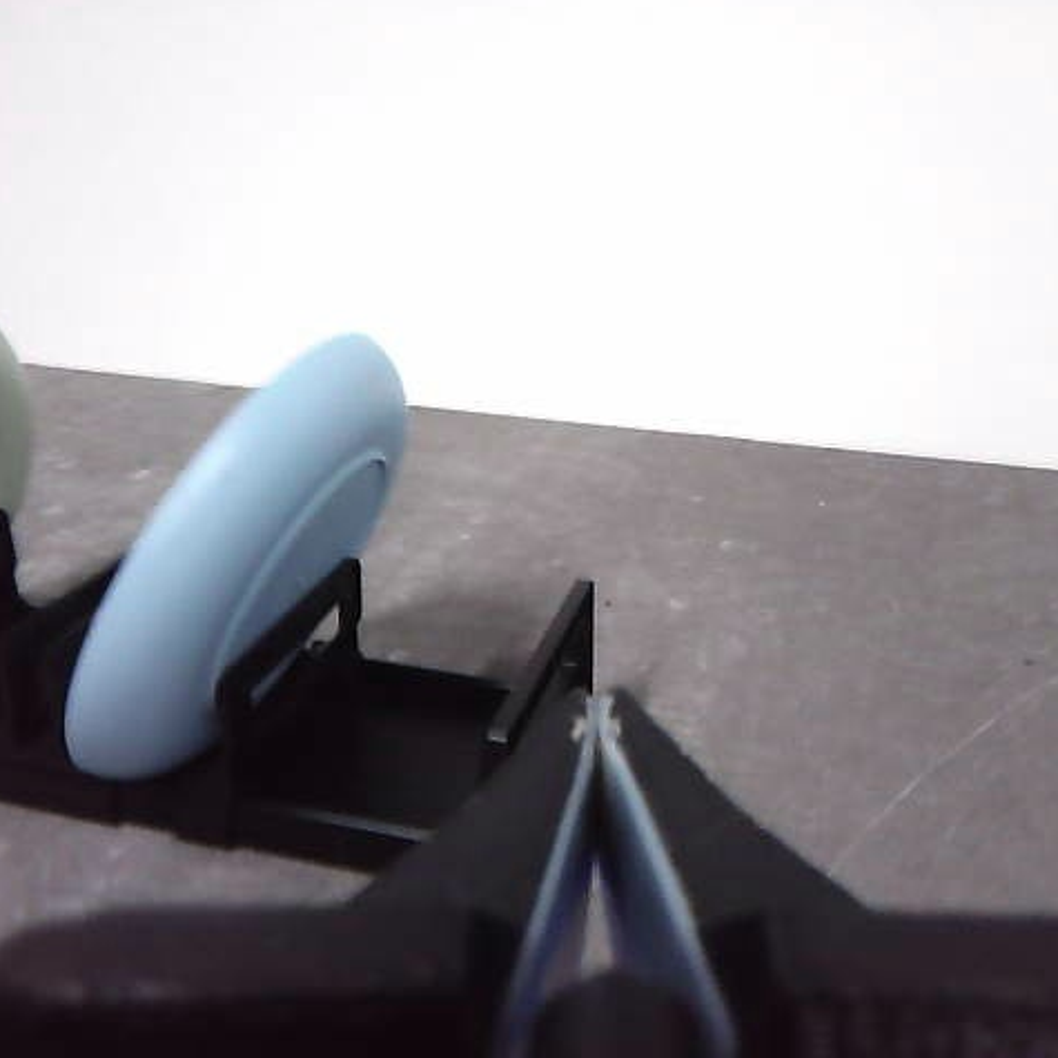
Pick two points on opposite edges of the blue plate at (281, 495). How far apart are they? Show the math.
Real span ≈ 18.0 cm
Edge pixels: (76, 762), (388, 361)
Apparent span = √((388 - 76)² + (762 - 361)²) = 508 px
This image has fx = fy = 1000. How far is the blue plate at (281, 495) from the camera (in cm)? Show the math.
Distance = focal length × real span / apparent span = 1000 × 18.0 / 508 = 35.4 cm
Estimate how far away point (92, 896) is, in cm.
37.5
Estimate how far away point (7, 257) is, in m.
0.927
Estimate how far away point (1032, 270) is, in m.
0.731
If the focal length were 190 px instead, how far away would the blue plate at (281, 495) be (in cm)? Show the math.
Distance = focal length × real span / apparent span = 190 × 18.0 / 508 = 6.7 cm
